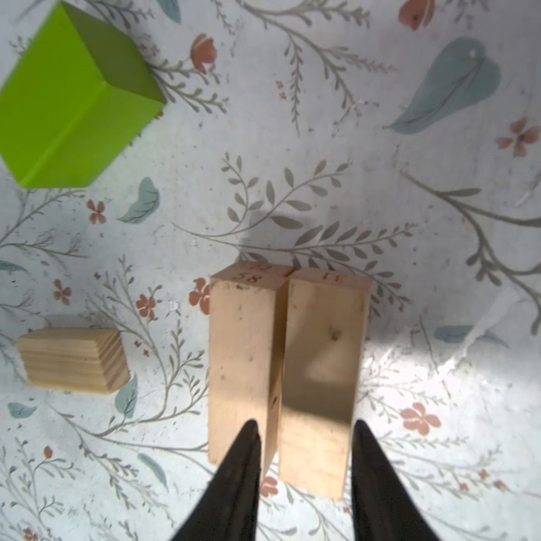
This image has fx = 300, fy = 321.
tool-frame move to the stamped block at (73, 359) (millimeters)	left by 118, then down by 24, then forward by 58
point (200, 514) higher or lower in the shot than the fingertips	lower
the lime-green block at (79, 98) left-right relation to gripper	left
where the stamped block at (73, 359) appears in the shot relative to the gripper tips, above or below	above
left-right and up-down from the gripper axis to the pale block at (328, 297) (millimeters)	right by 8, then up by 37
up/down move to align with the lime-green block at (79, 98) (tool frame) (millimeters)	up by 88
